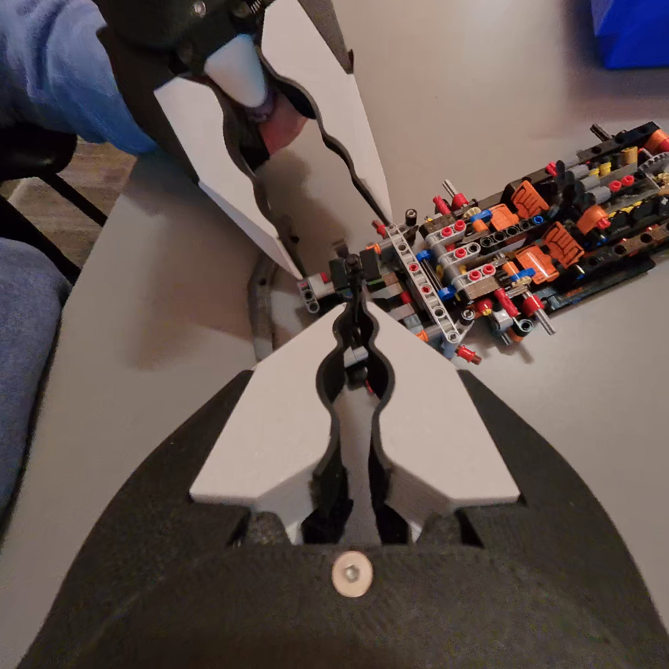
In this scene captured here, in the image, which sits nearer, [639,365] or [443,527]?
[443,527]

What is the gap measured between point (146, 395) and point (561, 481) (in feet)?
0.781

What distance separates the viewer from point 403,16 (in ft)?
1.095

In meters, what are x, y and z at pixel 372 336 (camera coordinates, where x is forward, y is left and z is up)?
(0.118, -0.014, -0.001)

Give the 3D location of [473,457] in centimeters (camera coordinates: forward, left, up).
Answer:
(6.9, -2.9, -2.6)

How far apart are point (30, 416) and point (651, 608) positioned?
31.9cm

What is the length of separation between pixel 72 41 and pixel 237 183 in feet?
0.710

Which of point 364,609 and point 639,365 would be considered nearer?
point 364,609

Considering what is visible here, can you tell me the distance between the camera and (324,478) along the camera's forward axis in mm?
70

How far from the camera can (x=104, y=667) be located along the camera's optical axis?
43 millimetres

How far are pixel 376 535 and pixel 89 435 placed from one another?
7.50 inches

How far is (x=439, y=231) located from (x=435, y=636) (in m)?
0.187

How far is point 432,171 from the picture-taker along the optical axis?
256 mm

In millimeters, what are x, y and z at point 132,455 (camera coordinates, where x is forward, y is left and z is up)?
(219, 123, -75)

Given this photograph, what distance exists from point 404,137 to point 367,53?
11.8 centimetres

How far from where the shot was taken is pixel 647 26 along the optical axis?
225mm

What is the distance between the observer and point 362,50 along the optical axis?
0.326 m

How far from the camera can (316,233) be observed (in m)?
0.256

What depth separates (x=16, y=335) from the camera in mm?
240

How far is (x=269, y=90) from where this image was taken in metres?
0.191

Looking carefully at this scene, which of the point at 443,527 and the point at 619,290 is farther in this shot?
the point at 619,290
